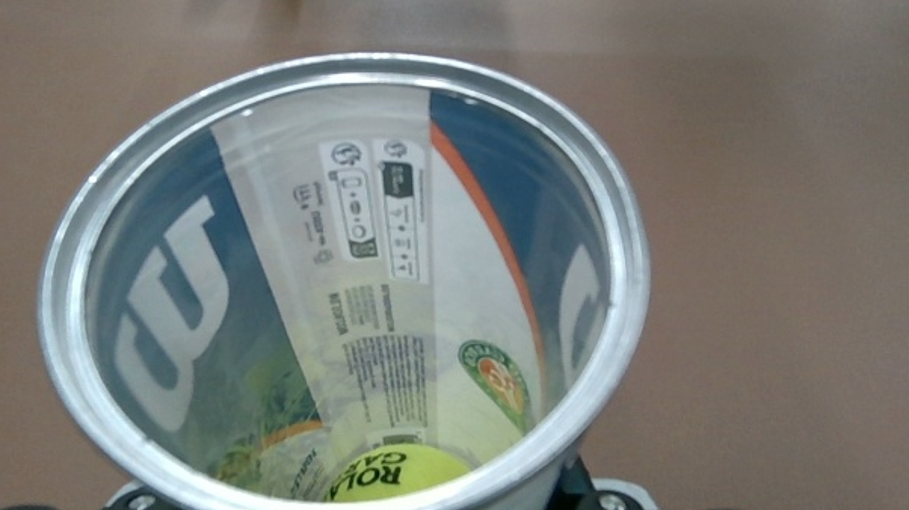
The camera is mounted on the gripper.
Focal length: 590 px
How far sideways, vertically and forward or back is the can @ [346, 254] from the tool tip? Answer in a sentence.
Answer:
Seen from the gripper's frame, the fingertips reach the can @ [346, 254] by moving 1.2 centimetres left, 5.8 centimetres up and 0.1 centimetres back.
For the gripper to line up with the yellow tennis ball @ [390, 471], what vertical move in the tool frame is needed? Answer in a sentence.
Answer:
According to the wrist camera, the yellow tennis ball @ [390, 471] sits relative to the claw's center line at 2.1 centimetres down.
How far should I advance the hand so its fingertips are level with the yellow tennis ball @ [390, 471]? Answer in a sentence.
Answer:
Only counting the approach direction, the yellow tennis ball @ [390, 471] is forward of the fingertip plane by 3.3 centimetres.
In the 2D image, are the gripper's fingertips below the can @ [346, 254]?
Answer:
Yes.
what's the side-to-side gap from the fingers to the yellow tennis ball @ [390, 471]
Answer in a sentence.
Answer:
The left/right gap between the gripper fingers and the yellow tennis ball @ [390, 471] measures 0.3 centimetres left.
